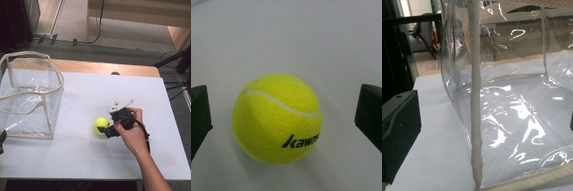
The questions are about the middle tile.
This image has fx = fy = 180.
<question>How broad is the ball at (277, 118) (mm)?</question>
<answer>roughly 61 millimetres</answer>
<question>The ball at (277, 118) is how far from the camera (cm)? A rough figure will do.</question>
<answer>roughly 10 centimetres</answer>
